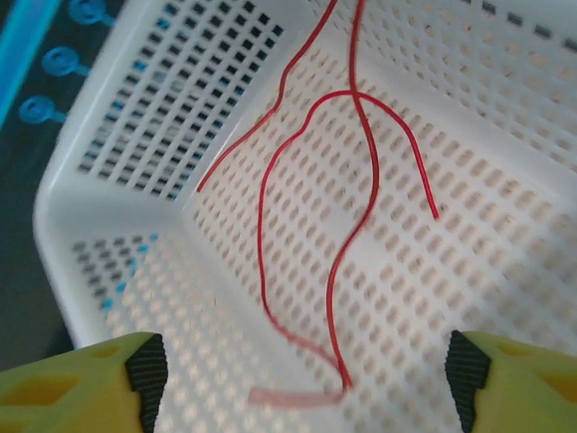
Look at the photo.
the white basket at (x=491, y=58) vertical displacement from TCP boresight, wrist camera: up 6 cm
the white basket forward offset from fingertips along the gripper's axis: 10 cm
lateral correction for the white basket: right 8 cm
